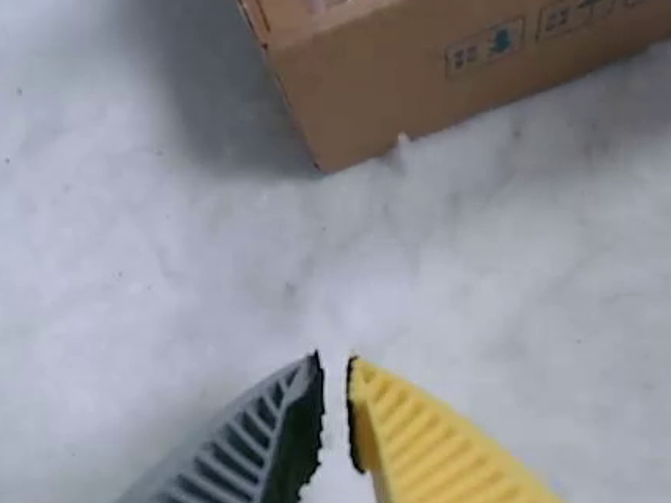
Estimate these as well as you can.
[request] Straight-line distance, the spot at pixel (529, 254) to the spot at pixel (68, 423)? Report lengths in m. Use a full sentence.
[reply] The distance separating the spot at pixel (529, 254) and the spot at pixel (68, 423) is roughly 0.114 meters.
[request] Let me check the distance from the spot at pixel (8, 13) to the spot at pixel (25, 489). Report lengths in m. Use a full sentence.
[reply] The vector from the spot at pixel (8, 13) to the spot at pixel (25, 489) has a length of 0.140 meters.
[request] distance camera the spot at pixel (239, 312)
Report lengths in m. Use a full sentence.
[reply] The distance from the camera to the spot at pixel (239, 312) is 0.171 meters.
[request] Along the viewing direction, how far away is the spot at pixel (384, 249)? Report lengths in m. Use a full sentence.
[reply] The distance between the lens and the spot at pixel (384, 249) is 0.171 meters.
[request] Find the distance between the spot at pixel (68, 423) and the camera. Report lengths in m. Use a full sentence.
[reply] The spot at pixel (68, 423) appears at a camera distance of 0.168 meters.
[request] Let me check the distance from the spot at pixel (384, 249) to the spot at pixel (239, 312). Report lengths in m. Use a full sentence.
[reply] The spot at pixel (239, 312) lies at a distance from the spot at pixel (384, 249) of about 0.038 meters.
[request] i need the depth for the spot at pixel (635, 96)
Report lengths in m. Use a full sentence.
[reply] The distance between the lens and the spot at pixel (635, 96) is 0.176 meters.
